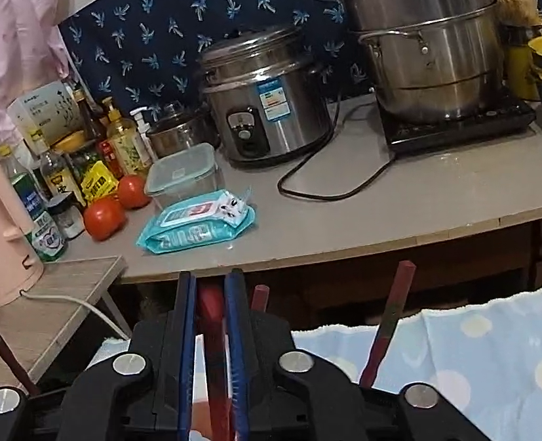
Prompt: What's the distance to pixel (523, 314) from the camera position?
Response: The camera is 35.5 cm from pixel (523, 314).

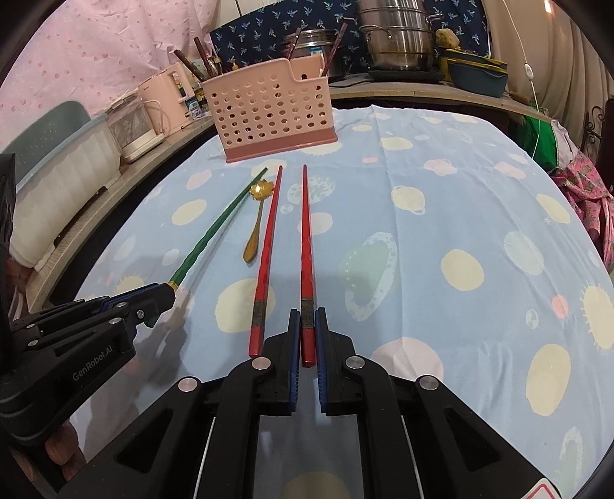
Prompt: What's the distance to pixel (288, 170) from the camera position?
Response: The camera is 28.5 cm from pixel (288, 170).

